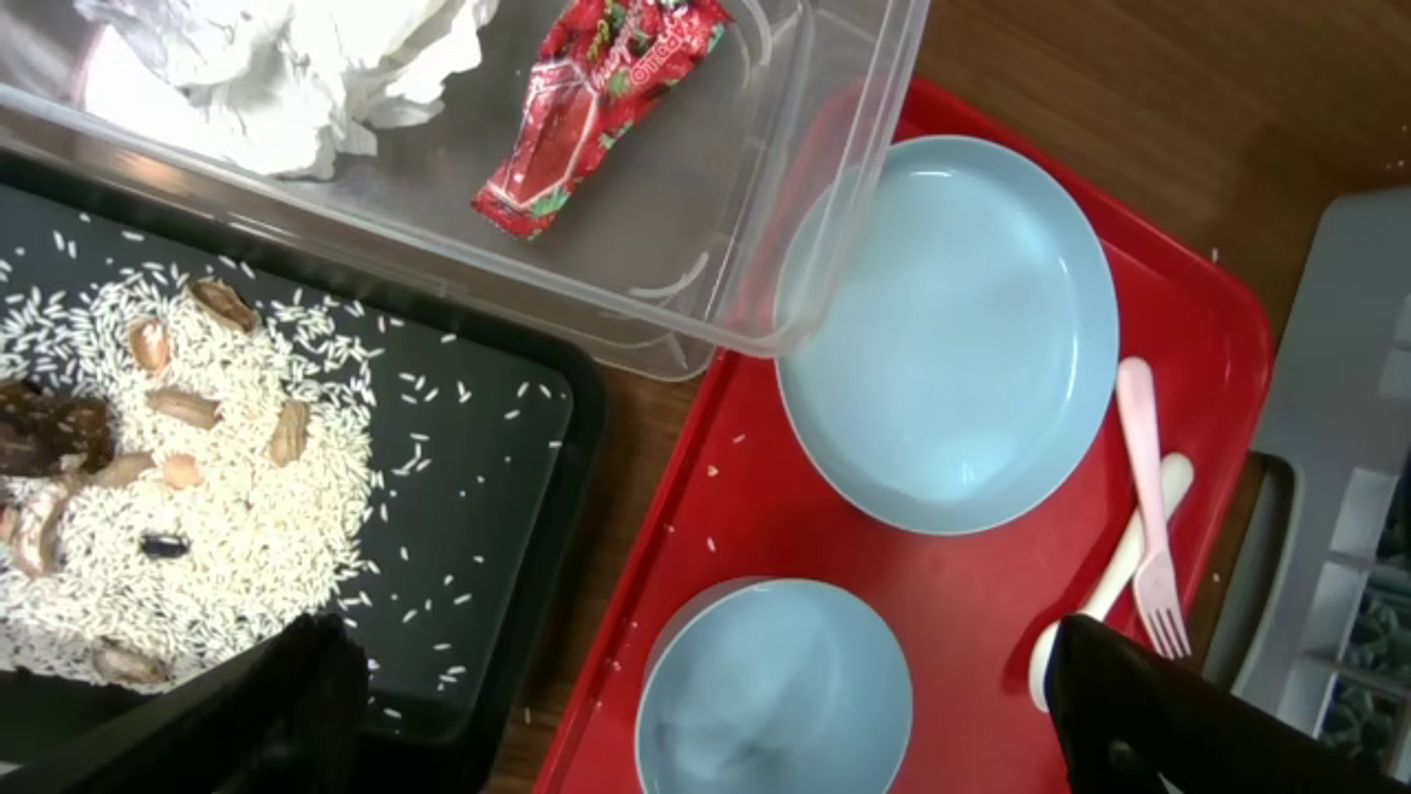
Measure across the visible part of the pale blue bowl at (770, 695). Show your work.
Physical span ≈ 12.2 cm
Edge pixels: (647, 685), (911, 685)
Apparent span = 911 − 647 = 264 px
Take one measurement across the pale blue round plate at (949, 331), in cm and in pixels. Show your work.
Physical span ≈ 18.3 cm
Edge pixels: (873, 516), (1053, 182)
Apparent span = √((1053 − 873)² + (516 − 182)²) = 379 px
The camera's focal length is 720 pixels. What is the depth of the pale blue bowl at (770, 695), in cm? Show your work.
Depth = focal length × physical span / apparent span = 720 × 12.2 / 264 = 33.3 cm
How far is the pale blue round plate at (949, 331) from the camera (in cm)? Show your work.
Depth = focal length × physical span / apparent span = 720 × 18.3 / 379 = 34.8 cm
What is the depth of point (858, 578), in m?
0.344
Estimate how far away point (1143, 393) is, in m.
0.373
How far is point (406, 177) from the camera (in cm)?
28.3
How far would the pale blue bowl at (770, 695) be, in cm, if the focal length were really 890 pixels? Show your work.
Depth = focal length × physical span / apparent span = 890 × 12.2 / 264 = 41.1 cm
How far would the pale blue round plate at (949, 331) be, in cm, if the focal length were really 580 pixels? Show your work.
Depth = focal length × physical span / apparent span = 580 × 18.3 / 379 = 28.0 cm
